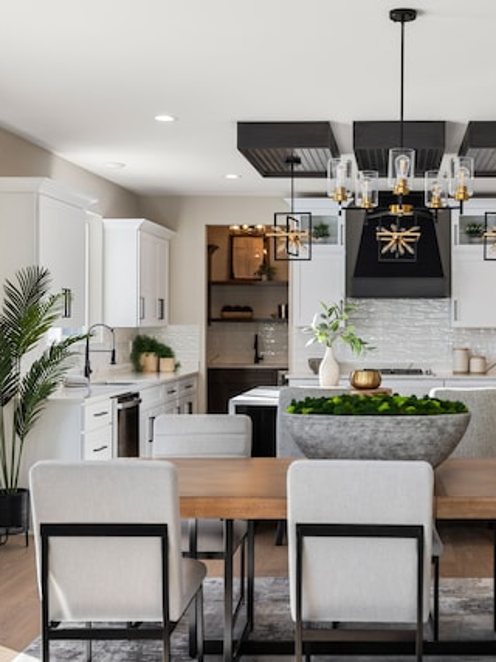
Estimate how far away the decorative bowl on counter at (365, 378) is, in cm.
360.9
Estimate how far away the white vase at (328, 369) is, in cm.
598.4
